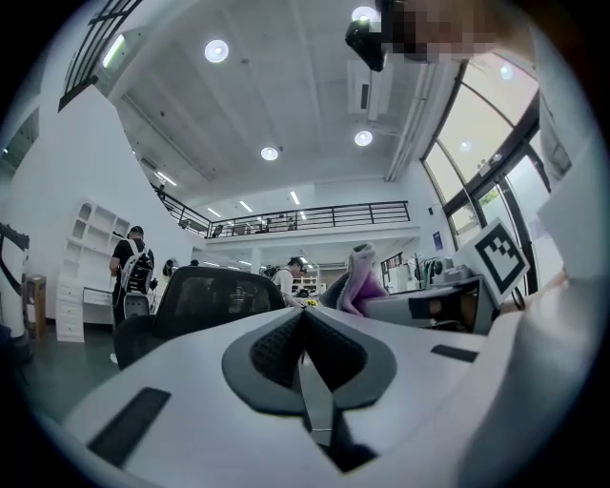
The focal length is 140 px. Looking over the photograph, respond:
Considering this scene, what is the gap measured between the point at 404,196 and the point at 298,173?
3620 millimetres

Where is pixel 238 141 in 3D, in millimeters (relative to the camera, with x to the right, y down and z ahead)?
(-2105, -3265, 3959)

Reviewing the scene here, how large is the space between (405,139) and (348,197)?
2.353 meters

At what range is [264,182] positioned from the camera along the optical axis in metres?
4.924

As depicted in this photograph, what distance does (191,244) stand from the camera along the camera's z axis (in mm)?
2876

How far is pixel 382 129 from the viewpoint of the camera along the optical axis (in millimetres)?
3018

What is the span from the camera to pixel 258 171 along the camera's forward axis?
4.971 meters

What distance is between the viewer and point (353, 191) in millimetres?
4448

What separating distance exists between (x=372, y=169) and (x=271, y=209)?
4.896 m

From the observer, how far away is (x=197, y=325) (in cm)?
23.2

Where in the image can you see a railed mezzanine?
(315, 214)

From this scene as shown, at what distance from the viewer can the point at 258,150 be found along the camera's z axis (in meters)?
4.350

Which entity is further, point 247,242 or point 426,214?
point 247,242

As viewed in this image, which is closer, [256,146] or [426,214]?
[426,214]

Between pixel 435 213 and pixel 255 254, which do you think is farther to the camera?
pixel 255 254

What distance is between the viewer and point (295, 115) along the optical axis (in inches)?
130.82

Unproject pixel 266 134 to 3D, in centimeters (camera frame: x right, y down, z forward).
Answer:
(-114.0, -332.3, 385.2)

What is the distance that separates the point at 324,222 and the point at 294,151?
2.692m
